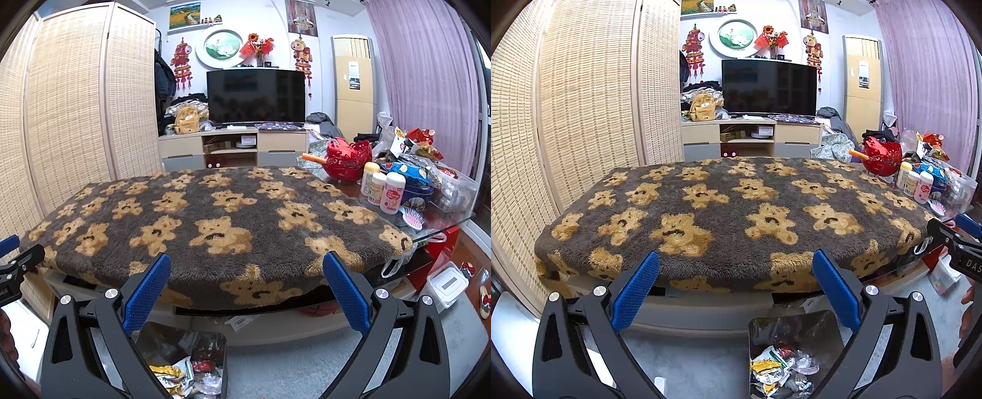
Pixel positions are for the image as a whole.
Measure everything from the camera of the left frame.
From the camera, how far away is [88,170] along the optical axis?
70.6 cm

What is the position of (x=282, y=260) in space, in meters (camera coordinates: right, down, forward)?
(0.058, 0.093, 0.284)

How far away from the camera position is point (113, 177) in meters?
0.83

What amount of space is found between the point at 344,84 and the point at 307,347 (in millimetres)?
2202

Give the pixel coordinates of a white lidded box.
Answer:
(446, 285)

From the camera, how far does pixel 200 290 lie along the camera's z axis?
0.28 m

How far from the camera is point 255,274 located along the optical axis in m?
0.27

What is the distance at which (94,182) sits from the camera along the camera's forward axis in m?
0.75

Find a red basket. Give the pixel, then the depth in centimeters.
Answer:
(345,161), 56.2 centimeters

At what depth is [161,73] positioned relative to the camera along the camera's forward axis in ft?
5.17

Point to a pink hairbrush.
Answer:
(413, 218)

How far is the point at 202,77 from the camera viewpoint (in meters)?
1.81

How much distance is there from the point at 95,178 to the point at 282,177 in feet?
2.99

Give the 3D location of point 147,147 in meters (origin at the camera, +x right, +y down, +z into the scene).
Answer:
(-0.651, -0.368, 1.113)

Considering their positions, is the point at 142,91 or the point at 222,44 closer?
the point at 142,91

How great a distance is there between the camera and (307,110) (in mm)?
1998

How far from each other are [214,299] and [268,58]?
2.34m

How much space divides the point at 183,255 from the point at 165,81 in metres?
2.07

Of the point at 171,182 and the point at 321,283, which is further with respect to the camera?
the point at 171,182

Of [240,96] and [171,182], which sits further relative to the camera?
[240,96]
